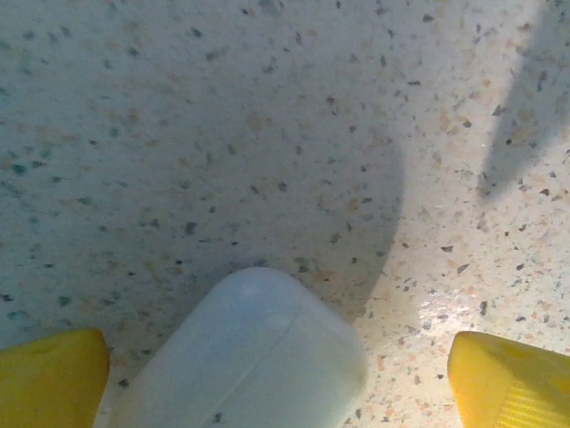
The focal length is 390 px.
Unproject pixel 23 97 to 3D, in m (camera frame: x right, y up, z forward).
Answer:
(-0.057, 0.025, 0.082)

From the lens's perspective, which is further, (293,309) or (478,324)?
(478,324)

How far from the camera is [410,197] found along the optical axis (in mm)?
102

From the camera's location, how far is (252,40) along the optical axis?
0.088 m

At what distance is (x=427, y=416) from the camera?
116 mm

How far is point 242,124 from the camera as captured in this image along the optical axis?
91 millimetres

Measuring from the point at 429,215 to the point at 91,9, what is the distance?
9.3cm

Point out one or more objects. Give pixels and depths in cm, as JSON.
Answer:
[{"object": "charging case", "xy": [241, 370], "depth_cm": 8.1}]

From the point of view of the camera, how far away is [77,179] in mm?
87

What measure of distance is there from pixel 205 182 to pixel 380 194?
0.144 ft

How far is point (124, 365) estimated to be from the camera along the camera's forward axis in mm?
98

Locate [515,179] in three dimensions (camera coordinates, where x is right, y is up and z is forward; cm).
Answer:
(6.1, 0.9, 10.6)

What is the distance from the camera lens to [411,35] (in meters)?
0.093

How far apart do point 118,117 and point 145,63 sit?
13mm

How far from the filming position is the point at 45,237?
0.291ft

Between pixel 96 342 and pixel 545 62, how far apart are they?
0.130 metres

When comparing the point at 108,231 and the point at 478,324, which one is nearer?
the point at 108,231
